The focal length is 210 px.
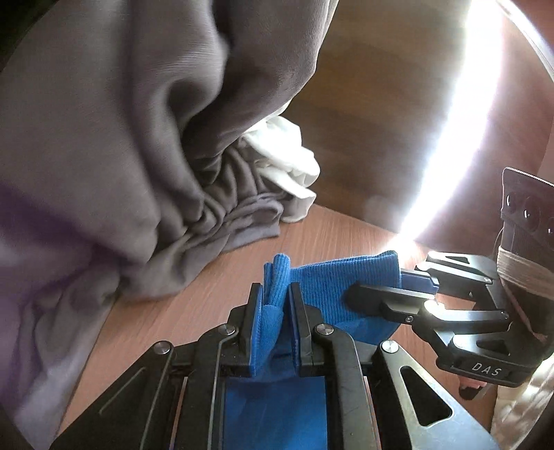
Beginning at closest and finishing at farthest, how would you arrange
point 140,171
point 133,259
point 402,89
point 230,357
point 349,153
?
point 230,357 → point 140,171 → point 133,259 → point 402,89 → point 349,153

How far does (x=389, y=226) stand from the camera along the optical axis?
0.369 meters

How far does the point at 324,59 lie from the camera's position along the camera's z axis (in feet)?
0.736

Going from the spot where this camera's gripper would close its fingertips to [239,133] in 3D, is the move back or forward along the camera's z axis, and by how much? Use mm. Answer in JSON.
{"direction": "forward", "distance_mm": 21}

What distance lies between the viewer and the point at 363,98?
24.7 cm

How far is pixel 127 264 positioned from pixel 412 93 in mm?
432

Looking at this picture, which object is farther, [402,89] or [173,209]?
[402,89]

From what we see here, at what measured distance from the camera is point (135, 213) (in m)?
0.113

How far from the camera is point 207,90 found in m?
0.089

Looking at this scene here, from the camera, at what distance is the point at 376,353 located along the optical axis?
62 mm

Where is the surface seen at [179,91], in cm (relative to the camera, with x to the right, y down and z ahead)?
(-4.6, -6.7, 7.6)

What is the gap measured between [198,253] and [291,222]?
163 mm

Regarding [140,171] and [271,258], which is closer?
[140,171]

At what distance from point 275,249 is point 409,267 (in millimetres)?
233

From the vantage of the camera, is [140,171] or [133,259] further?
[133,259]

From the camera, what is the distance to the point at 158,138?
0.087m

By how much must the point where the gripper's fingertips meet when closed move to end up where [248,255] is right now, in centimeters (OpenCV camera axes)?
(-3.4, -0.5, 14.5)

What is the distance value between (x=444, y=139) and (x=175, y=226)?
0.398 meters

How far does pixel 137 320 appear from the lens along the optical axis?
0.177m

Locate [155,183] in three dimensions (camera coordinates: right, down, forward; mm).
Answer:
(-78, -32, 120)

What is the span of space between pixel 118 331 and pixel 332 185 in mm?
385

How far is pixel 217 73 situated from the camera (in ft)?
0.272

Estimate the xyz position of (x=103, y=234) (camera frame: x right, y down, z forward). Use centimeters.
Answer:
(-10.6, 0.1, 9.9)

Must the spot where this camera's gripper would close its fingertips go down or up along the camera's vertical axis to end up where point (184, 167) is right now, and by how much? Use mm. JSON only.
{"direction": "up", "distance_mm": 82}

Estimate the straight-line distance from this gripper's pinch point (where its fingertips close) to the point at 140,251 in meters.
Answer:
0.122

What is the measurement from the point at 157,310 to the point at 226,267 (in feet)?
0.332

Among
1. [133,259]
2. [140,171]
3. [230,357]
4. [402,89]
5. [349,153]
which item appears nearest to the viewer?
[230,357]
